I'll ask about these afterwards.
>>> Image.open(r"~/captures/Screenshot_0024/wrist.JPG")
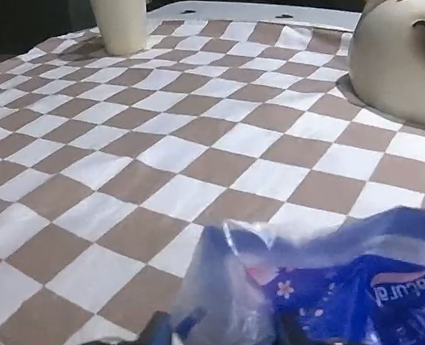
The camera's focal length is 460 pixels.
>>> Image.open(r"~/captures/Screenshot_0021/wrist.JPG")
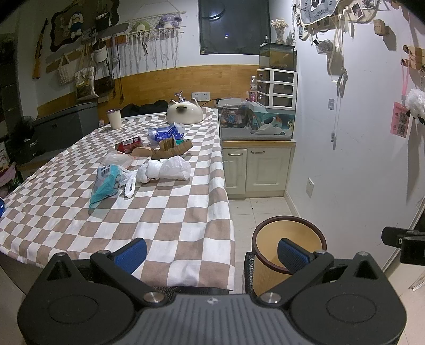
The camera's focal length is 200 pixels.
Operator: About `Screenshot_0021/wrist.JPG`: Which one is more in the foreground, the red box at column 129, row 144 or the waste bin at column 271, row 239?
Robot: the red box
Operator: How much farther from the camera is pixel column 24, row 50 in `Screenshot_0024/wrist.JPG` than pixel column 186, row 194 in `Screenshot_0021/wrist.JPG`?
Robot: 108.8 centimetres
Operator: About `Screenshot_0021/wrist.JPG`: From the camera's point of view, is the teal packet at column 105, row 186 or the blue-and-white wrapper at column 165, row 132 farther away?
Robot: the blue-and-white wrapper
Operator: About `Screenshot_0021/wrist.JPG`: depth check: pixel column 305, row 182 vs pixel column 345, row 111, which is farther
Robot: pixel column 305, row 182
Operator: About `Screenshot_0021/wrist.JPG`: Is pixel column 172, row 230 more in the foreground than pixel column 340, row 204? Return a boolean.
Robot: true
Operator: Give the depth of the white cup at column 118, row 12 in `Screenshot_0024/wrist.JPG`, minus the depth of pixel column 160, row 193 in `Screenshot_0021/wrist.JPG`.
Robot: 15.0 centimetres
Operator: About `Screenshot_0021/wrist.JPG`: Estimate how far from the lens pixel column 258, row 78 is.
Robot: 131.5 centimetres
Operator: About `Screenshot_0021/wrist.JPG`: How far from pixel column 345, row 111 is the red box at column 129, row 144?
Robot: 89.7 centimetres
